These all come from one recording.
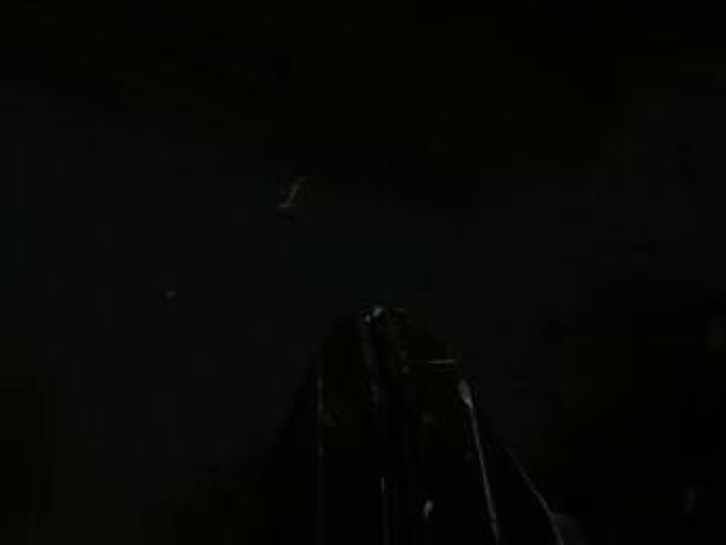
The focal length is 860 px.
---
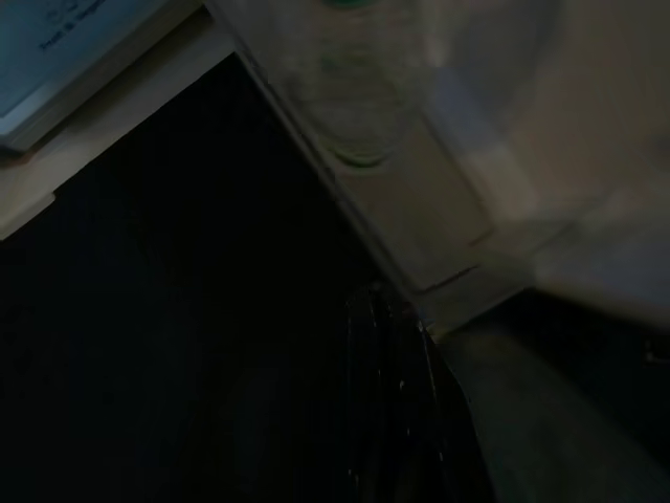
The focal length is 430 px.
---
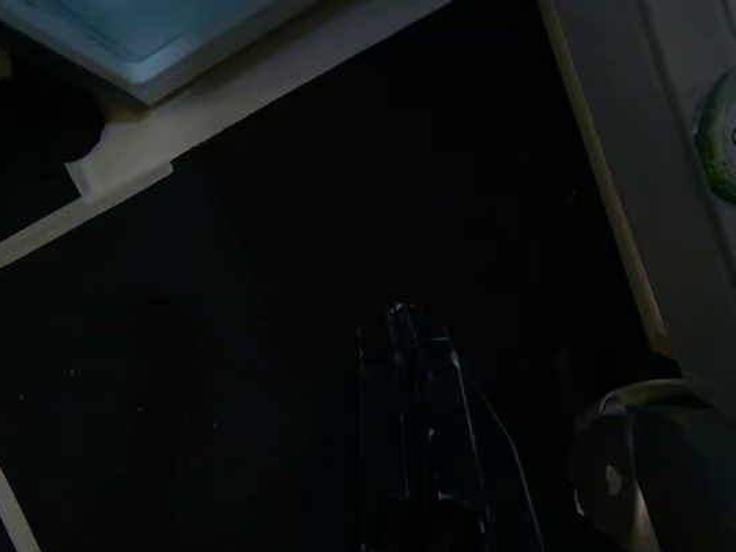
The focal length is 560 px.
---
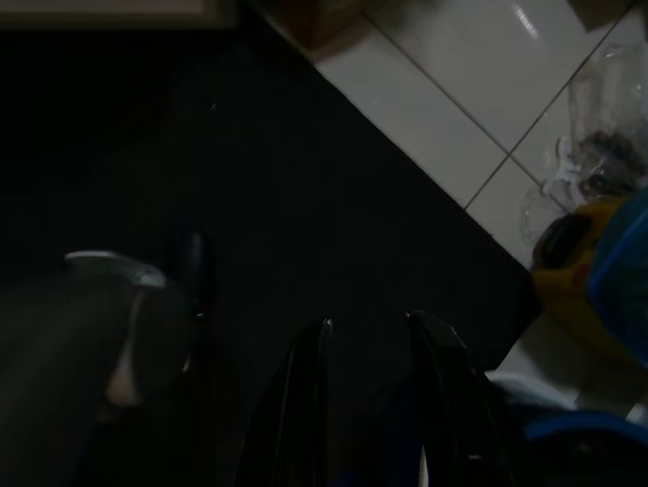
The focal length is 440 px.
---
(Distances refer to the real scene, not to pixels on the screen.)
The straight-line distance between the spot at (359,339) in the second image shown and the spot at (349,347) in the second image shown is 3 mm.
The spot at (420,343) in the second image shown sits 80 mm from the camera.
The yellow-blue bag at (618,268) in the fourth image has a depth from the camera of 487 mm.
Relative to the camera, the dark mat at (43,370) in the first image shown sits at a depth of 611 mm.
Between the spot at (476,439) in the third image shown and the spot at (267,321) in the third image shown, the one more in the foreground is the spot at (476,439) in the third image shown.
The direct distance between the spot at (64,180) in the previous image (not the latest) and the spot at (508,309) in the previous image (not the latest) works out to 532 mm.
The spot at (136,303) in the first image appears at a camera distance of 619 mm.
